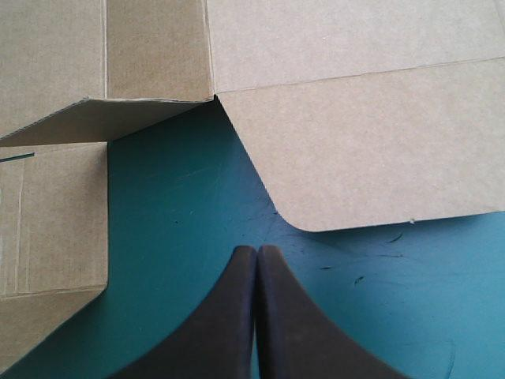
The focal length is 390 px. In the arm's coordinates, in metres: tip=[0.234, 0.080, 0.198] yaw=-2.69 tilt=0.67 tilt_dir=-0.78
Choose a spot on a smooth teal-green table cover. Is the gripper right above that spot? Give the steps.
Smooth teal-green table cover: pixel (418, 298)
Where the gripper would land: (301, 276)
Gap right in the image ~ 0.064 m
Gap up in the image ~ -0.010 m
Image right, in the arm's axes = (cos(yaw), sin(yaw)) = (cos(-2.69), sin(-2.69)) = (-0.900, -0.436)
Image up, in the arm's axes = (-sin(yaw), cos(yaw)) = (0.436, -0.900)
Move = gap right * image right + gap up * image up = 0.064 * (-0.900, -0.436) + (-0.010) * (0.436, -0.900) = (-0.062, -0.019) m
Target = tip + move = (0.234, 0.080) + (-0.062, -0.019) = (0.172, 0.061) m
Distance to move = sqrt((-0.062)**2 + (-0.019)**2) = 0.065 m
Lined up (within 0.02 m)? 0.065 >= 0.02, so no
